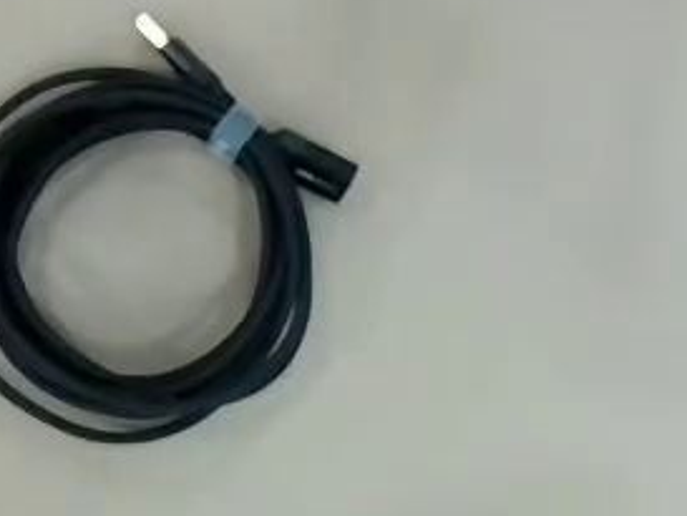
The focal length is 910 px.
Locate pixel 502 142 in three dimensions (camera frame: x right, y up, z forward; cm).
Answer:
(6.3, 4.7, 36.0)

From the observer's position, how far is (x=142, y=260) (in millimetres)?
313

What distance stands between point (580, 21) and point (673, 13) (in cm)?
5.4

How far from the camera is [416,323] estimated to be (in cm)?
34.6

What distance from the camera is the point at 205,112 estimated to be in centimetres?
30.5

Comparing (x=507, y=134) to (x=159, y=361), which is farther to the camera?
(x=507, y=134)

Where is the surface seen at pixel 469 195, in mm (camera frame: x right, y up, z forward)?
(49, 25, 355)

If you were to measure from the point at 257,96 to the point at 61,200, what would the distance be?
8.0 centimetres

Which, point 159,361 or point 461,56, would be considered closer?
point 159,361

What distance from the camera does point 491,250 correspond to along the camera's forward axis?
1.172ft

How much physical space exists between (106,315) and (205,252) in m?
0.041

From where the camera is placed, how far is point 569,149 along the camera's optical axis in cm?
37.1

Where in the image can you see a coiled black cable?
[124, 250]

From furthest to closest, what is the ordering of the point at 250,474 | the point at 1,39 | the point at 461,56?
the point at 461,56
the point at 250,474
the point at 1,39

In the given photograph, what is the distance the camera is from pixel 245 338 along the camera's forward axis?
306mm

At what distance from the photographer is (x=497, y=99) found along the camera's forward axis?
36.0cm

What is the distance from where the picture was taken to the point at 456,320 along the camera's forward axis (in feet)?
1.154

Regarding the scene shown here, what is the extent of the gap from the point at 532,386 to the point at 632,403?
0.053 meters
